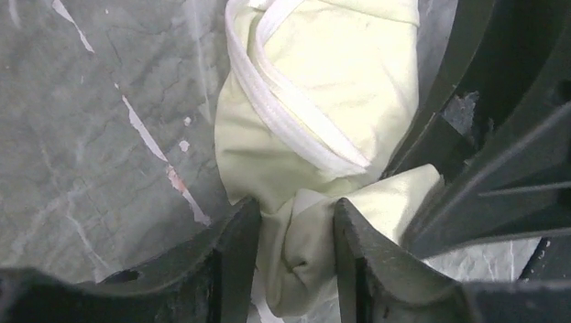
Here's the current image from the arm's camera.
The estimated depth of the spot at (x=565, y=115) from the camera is 13.2 cm.
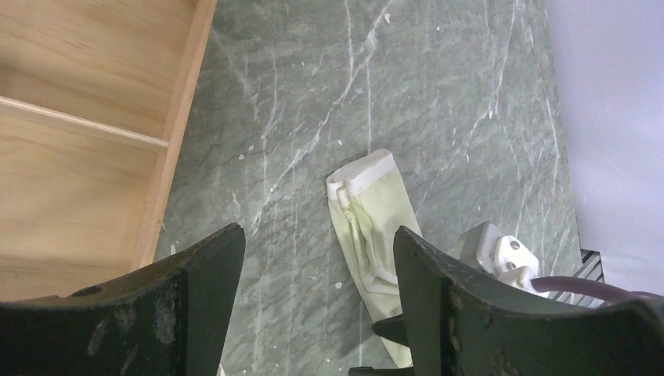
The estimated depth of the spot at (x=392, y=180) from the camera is 33.2 cm.
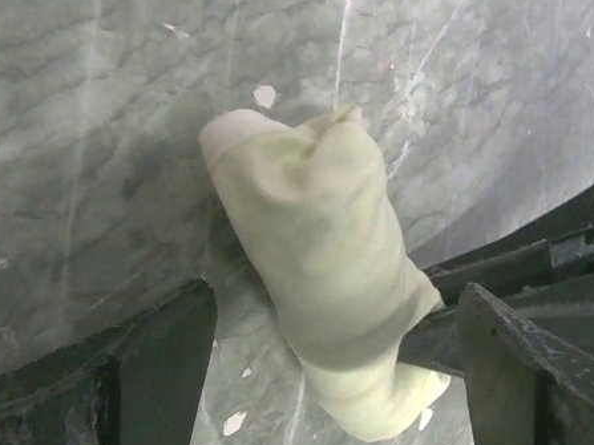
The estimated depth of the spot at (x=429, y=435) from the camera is 24.9 cm.
